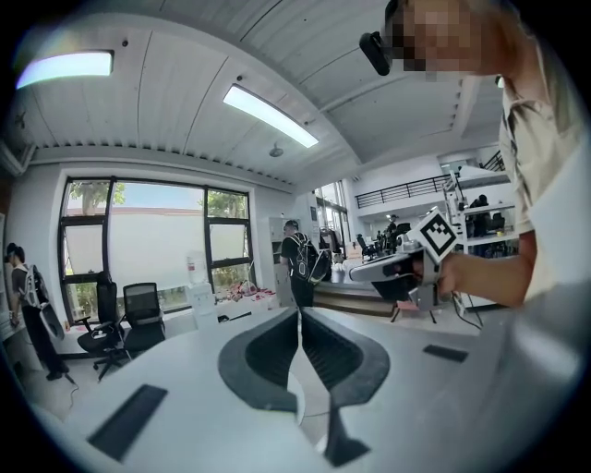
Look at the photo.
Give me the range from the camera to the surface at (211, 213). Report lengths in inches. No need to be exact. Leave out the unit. 96
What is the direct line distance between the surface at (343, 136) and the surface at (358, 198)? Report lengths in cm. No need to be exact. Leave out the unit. 657
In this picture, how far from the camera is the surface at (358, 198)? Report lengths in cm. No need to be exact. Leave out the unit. 752
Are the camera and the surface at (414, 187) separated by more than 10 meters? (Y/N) N
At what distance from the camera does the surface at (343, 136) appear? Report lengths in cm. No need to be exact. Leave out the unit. 170
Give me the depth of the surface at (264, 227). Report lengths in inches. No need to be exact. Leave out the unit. 104
